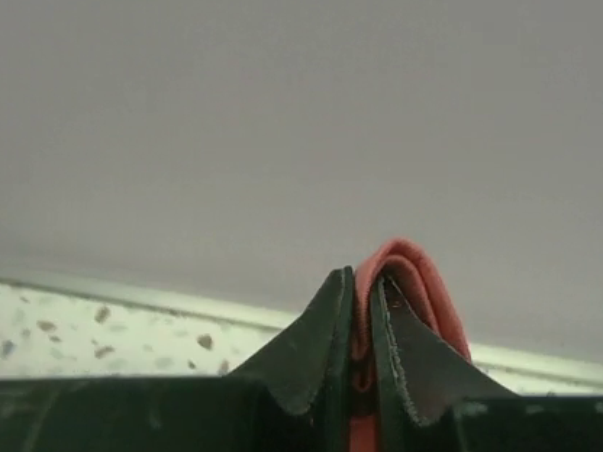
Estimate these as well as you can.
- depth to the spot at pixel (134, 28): 0.398m
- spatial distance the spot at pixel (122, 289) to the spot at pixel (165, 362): 0.115m
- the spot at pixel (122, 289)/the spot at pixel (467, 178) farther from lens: The spot at pixel (122, 289)
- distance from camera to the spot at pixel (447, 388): 0.074m
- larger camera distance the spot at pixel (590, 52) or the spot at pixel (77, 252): The spot at pixel (77, 252)
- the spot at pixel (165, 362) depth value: 0.624m
